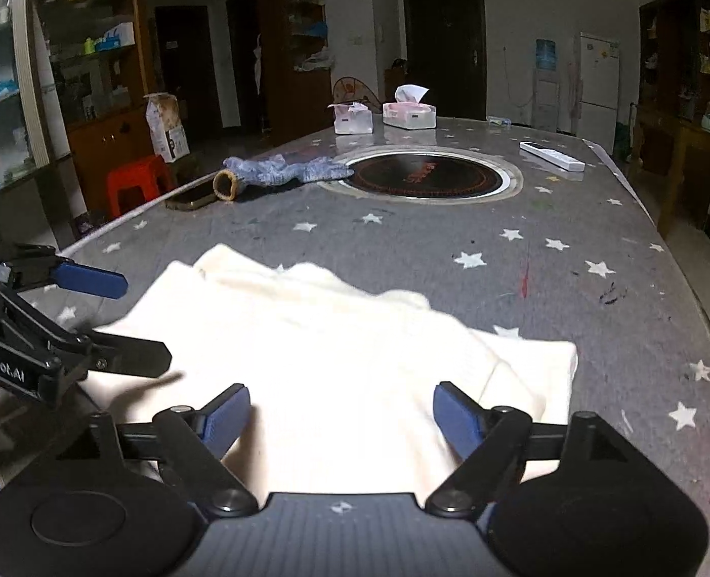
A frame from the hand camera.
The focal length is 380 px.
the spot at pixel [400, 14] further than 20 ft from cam No.
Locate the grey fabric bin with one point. The camera can't see the grey fabric bin from here.
